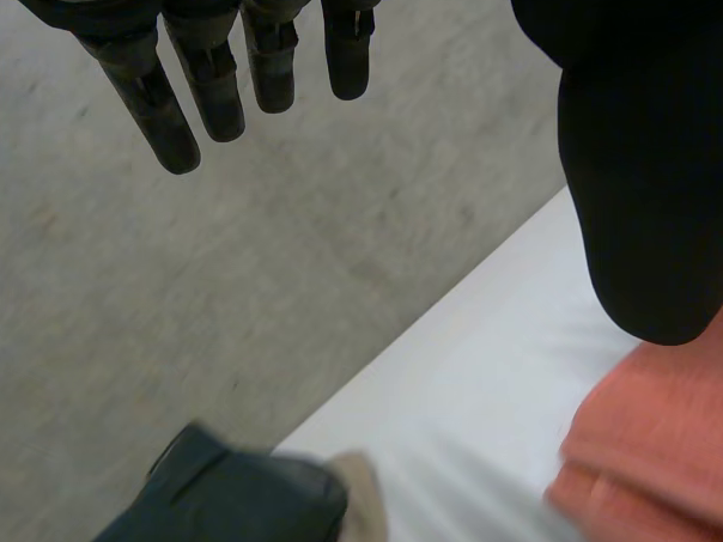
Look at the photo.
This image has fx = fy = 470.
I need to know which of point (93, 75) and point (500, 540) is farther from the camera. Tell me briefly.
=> Point (93, 75), it's more distant.
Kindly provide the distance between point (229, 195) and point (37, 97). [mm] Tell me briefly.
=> Around 249 millimeters.
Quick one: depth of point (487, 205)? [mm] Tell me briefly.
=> Its depth is about 740 millimeters.
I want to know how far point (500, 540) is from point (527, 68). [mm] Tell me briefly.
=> About 727 millimeters, straight-line.
